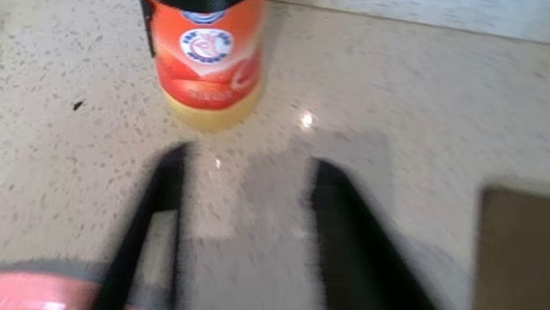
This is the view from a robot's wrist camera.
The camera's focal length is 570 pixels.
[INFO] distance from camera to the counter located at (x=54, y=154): 29.7 centimeters
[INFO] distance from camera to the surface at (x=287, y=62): 34.1 centimeters
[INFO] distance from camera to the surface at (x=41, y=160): 29.5 centimeters
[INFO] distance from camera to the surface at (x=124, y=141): 30.5 centimeters
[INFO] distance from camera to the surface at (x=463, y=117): 32.9 centimeters
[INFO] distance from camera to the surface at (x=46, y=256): 26.9 centimeters
